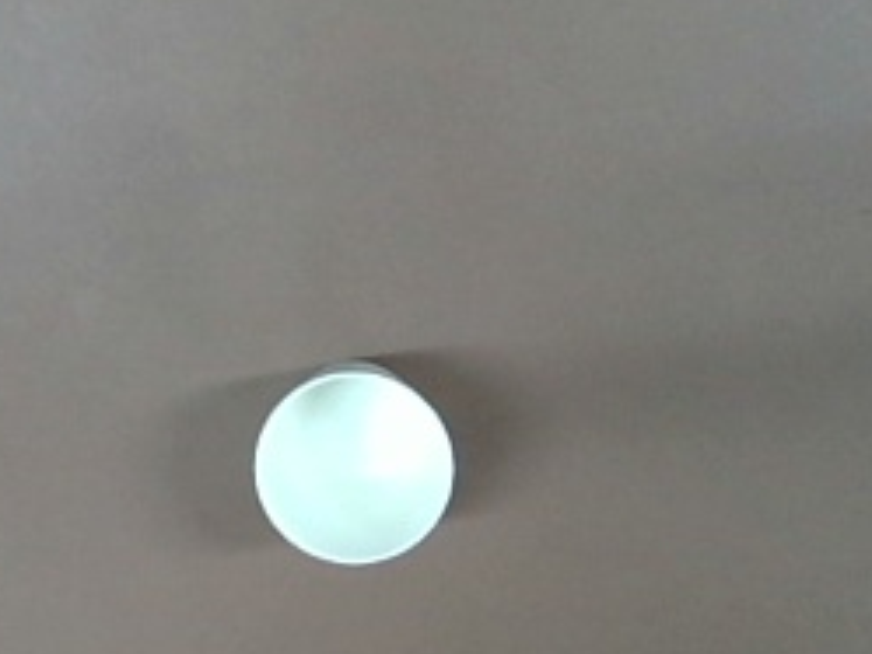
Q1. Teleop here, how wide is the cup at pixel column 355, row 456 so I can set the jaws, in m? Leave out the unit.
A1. 0.076

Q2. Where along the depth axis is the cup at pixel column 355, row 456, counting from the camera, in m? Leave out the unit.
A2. 0.524

